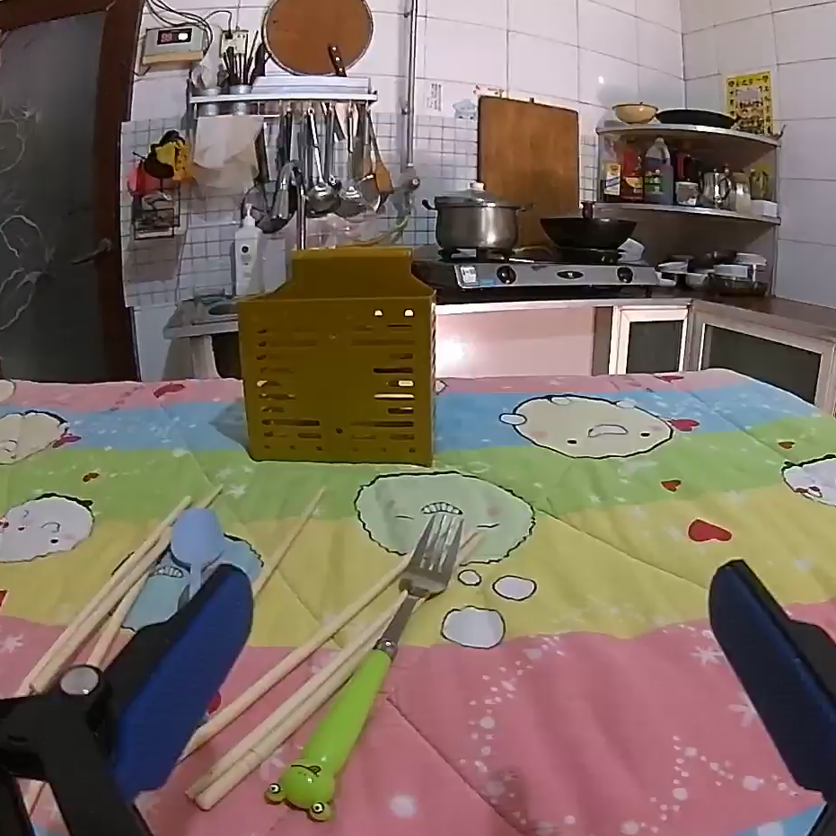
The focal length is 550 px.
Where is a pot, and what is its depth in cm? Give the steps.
Location: (477, 223)
Edges: (437, 217), (518, 220)
Size in the image = sqrt((518 - 437)^2 + (220 - 217)^2) = 81 px
Real size ≈ 23.5 cm
Distance = focal length * real size / size in the image = 550 * 23.5 / 81 = 159.6 cm
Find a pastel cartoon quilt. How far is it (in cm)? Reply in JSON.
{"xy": [656, 532], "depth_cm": 31.7}
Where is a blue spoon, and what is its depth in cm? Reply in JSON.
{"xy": [198, 537], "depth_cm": 29.2}
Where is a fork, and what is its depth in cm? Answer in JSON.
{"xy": [432, 559], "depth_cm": 29.5}
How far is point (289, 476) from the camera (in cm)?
39.4
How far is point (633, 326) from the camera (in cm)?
163.4
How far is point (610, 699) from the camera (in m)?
0.196
